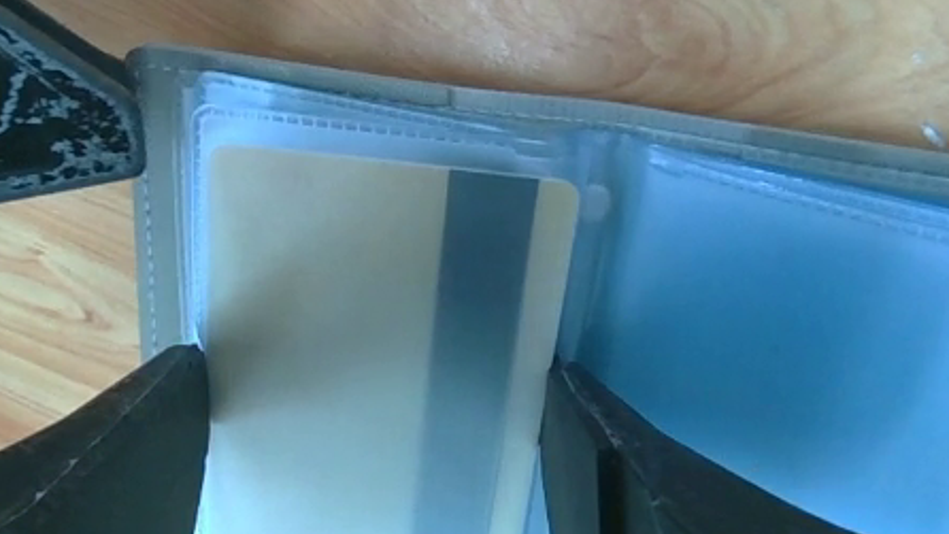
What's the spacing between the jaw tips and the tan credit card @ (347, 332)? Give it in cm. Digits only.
1.2
